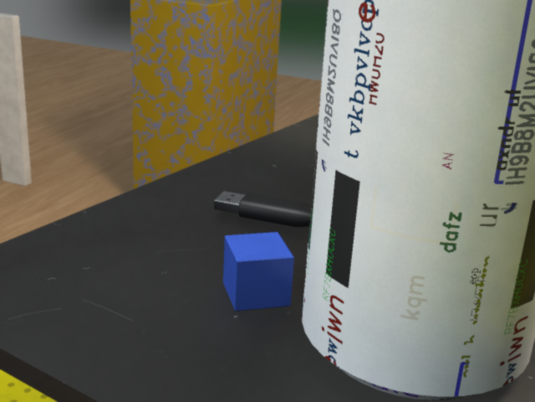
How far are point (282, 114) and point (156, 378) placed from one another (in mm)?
3940

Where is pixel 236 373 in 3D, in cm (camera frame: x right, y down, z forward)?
(-0.9, 5.2, 22.1)

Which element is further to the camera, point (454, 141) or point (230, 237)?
point (230, 237)

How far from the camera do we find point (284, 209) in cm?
31.7

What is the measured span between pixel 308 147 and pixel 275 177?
5.3 cm

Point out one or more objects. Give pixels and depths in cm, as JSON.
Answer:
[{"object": "USB stick", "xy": [265, 208], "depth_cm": 31.9}]

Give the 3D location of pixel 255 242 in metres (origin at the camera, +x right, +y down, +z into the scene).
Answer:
(-0.004, 0.015, 0.259)

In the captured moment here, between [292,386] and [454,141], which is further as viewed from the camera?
[292,386]

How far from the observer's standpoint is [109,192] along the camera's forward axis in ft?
9.67

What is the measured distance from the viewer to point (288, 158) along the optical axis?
403 millimetres

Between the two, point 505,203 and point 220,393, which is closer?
point 505,203

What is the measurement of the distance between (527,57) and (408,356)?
8.5cm

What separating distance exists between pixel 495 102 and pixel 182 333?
12.4 cm

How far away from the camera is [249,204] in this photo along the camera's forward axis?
32.1 centimetres

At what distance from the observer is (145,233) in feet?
1.01

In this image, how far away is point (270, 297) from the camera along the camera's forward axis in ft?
0.84

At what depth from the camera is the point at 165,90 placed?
2622mm

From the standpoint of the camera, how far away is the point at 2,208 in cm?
275.0
